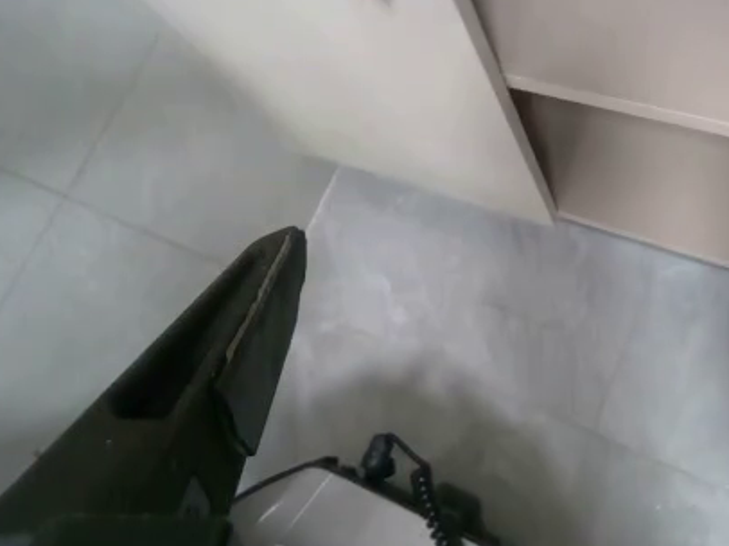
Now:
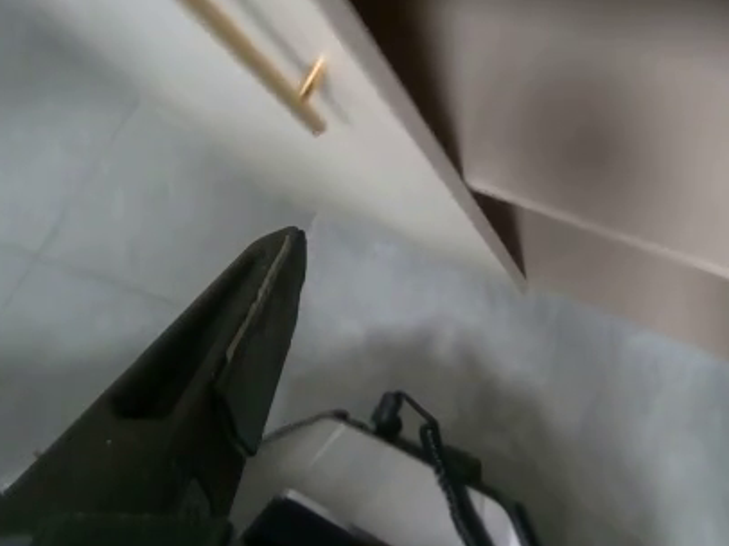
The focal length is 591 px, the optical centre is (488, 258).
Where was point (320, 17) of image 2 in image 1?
out of view
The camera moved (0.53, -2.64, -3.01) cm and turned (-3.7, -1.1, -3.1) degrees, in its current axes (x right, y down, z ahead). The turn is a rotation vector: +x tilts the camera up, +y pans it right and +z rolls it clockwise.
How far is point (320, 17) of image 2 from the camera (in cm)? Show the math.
Match in image 1: out of view, so can't triangulate
Depth ≈ 29.5 cm
